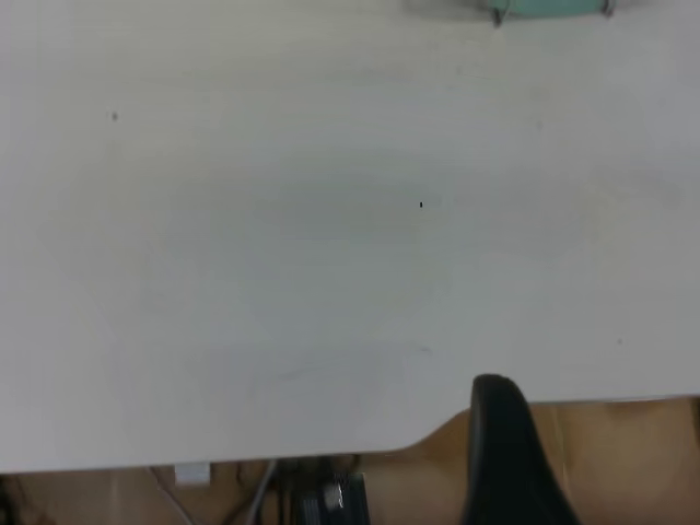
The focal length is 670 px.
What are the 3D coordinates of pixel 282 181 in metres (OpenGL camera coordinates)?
(-0.051, 0.061, -0.455)

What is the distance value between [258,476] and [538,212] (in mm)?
854

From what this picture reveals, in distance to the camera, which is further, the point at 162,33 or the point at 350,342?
the point at 162,33

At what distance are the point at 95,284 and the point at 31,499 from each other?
2.961 feet

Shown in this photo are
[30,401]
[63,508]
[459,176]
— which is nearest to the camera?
[30,401]

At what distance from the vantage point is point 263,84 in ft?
1.55

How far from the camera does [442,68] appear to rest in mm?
482

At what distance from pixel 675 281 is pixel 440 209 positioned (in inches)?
6.37

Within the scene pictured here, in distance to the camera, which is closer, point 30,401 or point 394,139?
point 30,401

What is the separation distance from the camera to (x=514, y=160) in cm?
46.6

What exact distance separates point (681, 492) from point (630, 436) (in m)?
0.13

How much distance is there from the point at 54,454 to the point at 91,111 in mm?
227

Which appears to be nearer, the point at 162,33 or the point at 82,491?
the point at 162,33

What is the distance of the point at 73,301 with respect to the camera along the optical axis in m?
0.43

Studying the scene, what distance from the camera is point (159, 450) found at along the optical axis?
1.333 ft

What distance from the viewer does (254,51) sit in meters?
0.48

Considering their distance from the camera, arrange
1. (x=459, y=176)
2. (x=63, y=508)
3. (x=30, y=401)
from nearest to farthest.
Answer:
1. (x=30, y=401)
2. (x=459, y=176)
3. (x=63, y=508)

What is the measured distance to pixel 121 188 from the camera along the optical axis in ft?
1.47

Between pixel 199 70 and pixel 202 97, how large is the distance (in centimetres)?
2.1

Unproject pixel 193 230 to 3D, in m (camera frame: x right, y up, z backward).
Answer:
(-0.109, 0.027, -0.443)

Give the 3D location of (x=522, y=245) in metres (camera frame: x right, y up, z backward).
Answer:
(0.110, 0.017, -0.450)

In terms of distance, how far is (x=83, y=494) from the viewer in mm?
1158

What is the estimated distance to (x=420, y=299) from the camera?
437mm
